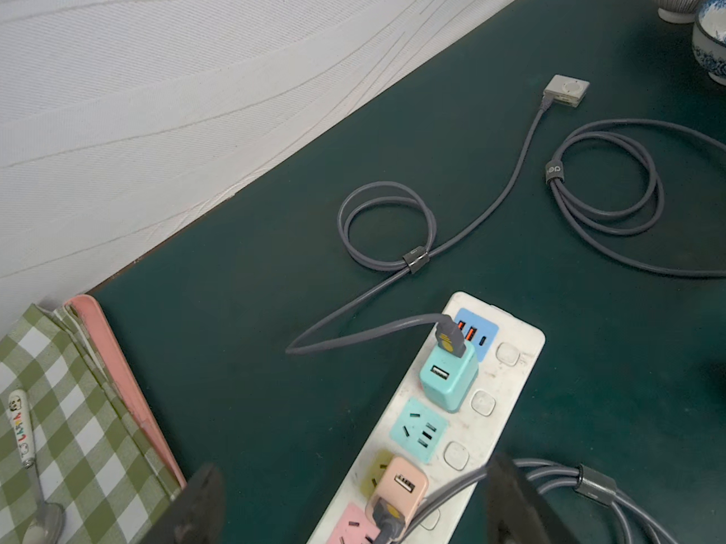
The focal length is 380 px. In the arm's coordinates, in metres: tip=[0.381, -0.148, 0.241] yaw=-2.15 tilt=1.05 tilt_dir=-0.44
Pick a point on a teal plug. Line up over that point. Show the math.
Teal plug: at (449, 371)
Where the gripper would land: (400, 511)
Gap right in the image ≈ 0.039 m
Gap up in the image ≈ 0.075 m
Image right, in the arm's axes = (cos(yaw), sin(yaw)) = (cos(-2.15), sin(-2.15)) = (-0.547, -0.837)
Image up, in the arm's axes = (-sin(yaw), cos(yaw)) = (0.837, -0.547)
Move = gap right · image right + gap up · image up = 0.039 · (-0.547, -0.837) + 0.075 · (0.837, -0.547) = (0.041, -0.074) m
Goal = tip + move = (0.381, -0.148) + (0.041, -0.074) = (0.422, -0.222) m
Length of the move = √(0.041² + (-0.074)²) = 0.085 m
Lined up before the move (within 0.02 m)? 0.085 ≥ 0.02, so no
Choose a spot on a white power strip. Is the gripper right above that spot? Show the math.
White power strip: at (445, 441)
Where the gripper would land: (400, 511)
Gap right in the image ≈ 0.031 m
Gap up in the image ≈ 0.042 m
Image right, in the arm's axes = (cos(yaw), sin(yaw)) = (cos(-2.15), sin(-2.15)) = (-0.547, -0.837)
Image up, in the arm's axes = (-sin(yaw), cos(yaw)) = (0.837, -0.547)
Move = gap right · image right + gap up · image up = 0.031 · (-0.547, -0.837) + 0.042 · (0.837, -0.547) = (0.018, -0.049) m
Goal = tip + move = (0.381, -0.148) + (0.018, -0.049) = (0.399, -0.197) m
Length of the move = √(0.018² + (-0.049)²) = 0.052 m
Lined up (within 0.02 m)? 0.052 ≥ 0.02, so no
